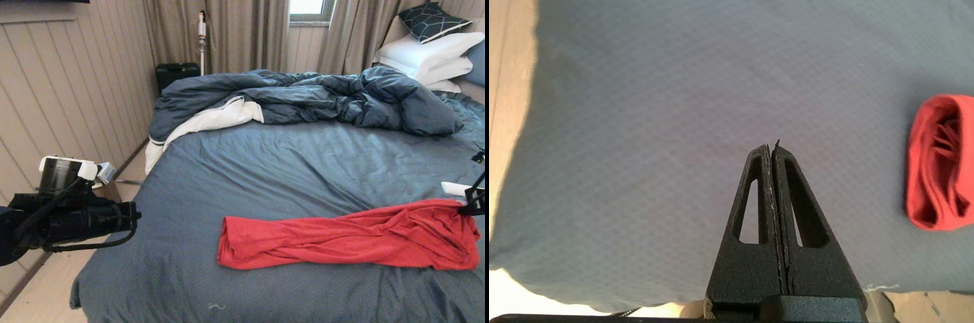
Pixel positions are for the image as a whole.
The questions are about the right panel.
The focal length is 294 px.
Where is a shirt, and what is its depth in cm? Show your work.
Location: (963, 161)
Edge pixels: (968, 96), (968, 224)
Apparent span = 224 - 96 = 128 px
Actual span ≈ 11.5 cm
Distance = focal length × actual span / apparent span = 294 × 11.5 / 128 = 26.4 cm
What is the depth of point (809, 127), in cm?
25.4
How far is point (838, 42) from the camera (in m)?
0.269
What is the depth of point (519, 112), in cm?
66.4
